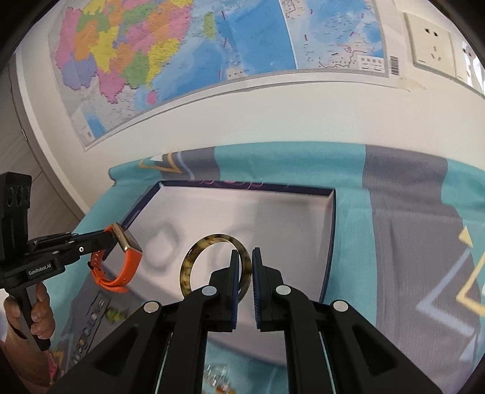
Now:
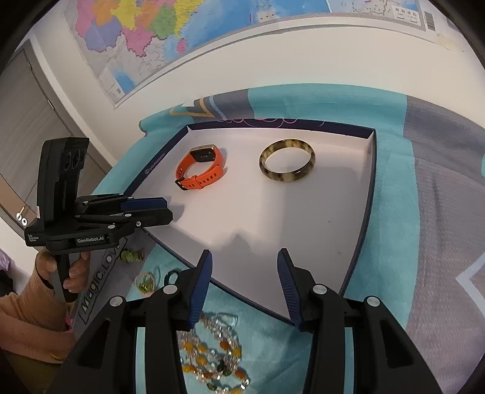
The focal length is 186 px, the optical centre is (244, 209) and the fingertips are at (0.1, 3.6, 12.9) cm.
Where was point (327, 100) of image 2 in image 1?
[289, 158]
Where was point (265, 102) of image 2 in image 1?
[231, 161]
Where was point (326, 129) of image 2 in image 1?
[290, 190]
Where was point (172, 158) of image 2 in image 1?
[146, 215]
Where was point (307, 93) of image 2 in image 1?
[270, 152]
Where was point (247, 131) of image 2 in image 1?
[216, 191]
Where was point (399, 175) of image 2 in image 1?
[357, 228]
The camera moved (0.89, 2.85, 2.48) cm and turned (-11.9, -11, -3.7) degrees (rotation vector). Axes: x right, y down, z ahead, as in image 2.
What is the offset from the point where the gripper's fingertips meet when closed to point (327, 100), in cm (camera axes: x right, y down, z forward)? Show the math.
In image 1: (289, 158)
Lens distortion: too large to triangulate
Depth by eye ≈ 21.9 cm
Right of the camera ≈ 12.2 cm
Down from the camera ≈ -16.0 cm
From the fingertips = (right, down, depth) − fingertips = (12.2, -16.0, 21.9) − (0.1, 3.6, 12.9) = (12.1, -19.6, 9.0) cm
Would closing now pinch that exact spot? no
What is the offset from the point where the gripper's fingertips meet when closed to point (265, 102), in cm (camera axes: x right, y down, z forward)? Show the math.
In image 1: (231, 161)
Lens distortion: too large to triangulate
Depth by eye ≈ 27.7 cm
Right of the camera ≈ 3.6 cm
Down from the camera ≈ -18.0 cm
From the fingertips = (right, down, depth) − fingertips = (3.6, -18.0, 27.7) − (0.1, 3.6, 12.9) = (3.5, -21.6, 14.8) cm
Would closing now pinch that exact spot? no
